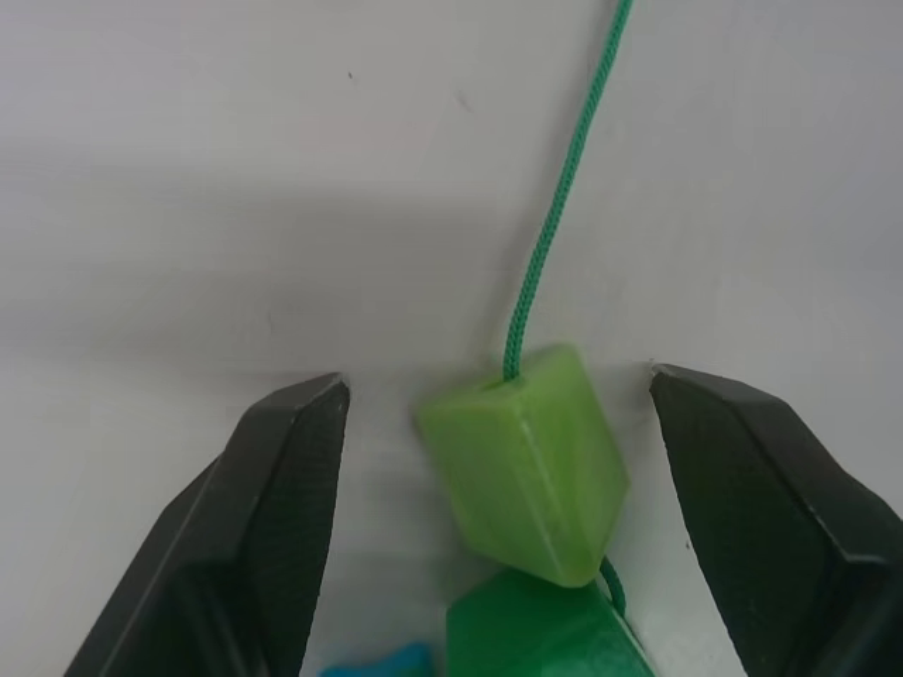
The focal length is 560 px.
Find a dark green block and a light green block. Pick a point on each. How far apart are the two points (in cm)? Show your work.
Dark green block: pixel (543, 641), depth ≈ 8.1 cm
Light green block: pixel (521, 459), depth ≈ 7.8 cm
Offset in the image plane ≈ 2.8 cm
Depth offset = 8.1 - 7.8 = 0.3 cm
Distance = √(offset in the image plane² + depth offset²) = √(2.8² + 0.3²) = 2.8 cm
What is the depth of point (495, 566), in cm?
10.0
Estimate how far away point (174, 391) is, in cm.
10.0
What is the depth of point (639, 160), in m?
0.099
